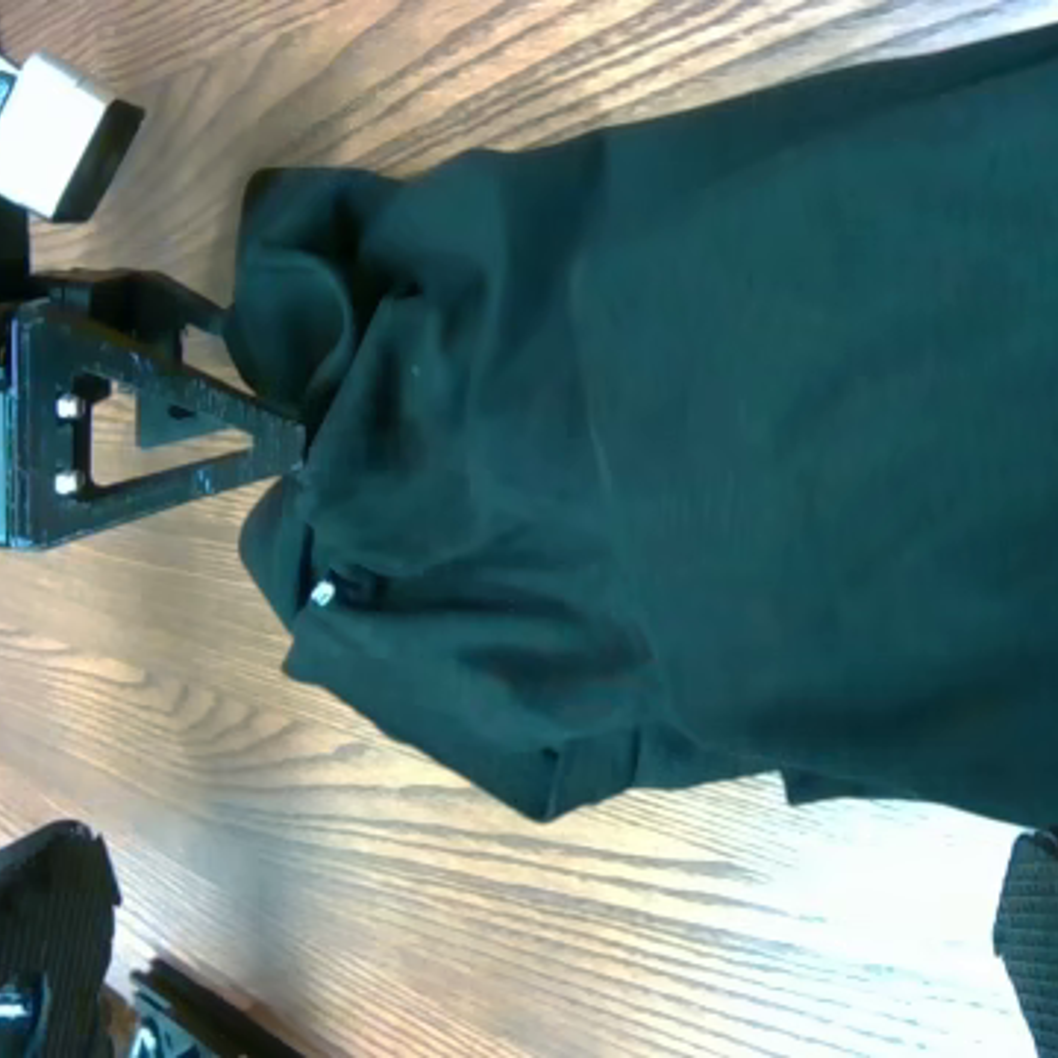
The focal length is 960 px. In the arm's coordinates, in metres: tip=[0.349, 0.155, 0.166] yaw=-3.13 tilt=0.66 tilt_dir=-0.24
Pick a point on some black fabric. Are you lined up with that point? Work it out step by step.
Black fabric: pixel (809, 383)
Where the gripper would land if it went straight down: (967, 537)
Offset right in the image ≈ -0.039 m
Offset up in the image ≈ 0.031 m
Image right, in the arm's axes = (cos(yaw), sin(yaw)) = (cos(-3.13), sin(-3.13)) = (-1.000, -0.012)
Image up, in the arm's axes = (-sin(yaw), cos(yaw)) = (0.012, -1.000)
Move = offset right · image right + offset up · image up = -0.039 · (-1.000, -0.012) + 0.031 · (0.012, -1.000) = (0.039, -0.031) m
Goal = tip + move = (0.349, 0.155) + (0.039, -0.031) = (0.388, 0.124) m
Distance to move = √(0.039² + (-0.031)²) = 0.050 m
Lined up (within 0.02 m)? 0.050 ≥ 0.02, so no
